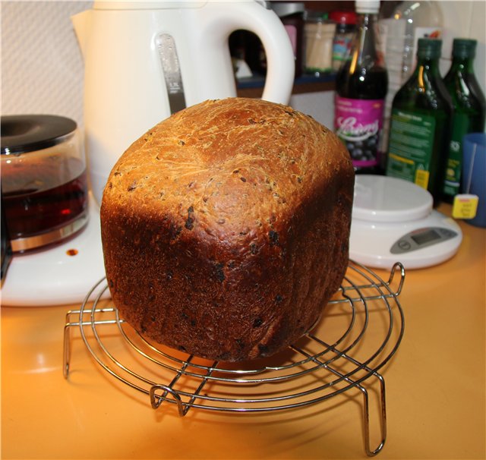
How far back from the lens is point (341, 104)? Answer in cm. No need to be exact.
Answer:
103 centimetres
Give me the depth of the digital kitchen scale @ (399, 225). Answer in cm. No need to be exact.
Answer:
92 centimetres
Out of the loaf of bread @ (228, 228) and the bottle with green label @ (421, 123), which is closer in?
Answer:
the loaf of bread
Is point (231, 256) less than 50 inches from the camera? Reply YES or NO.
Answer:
YES
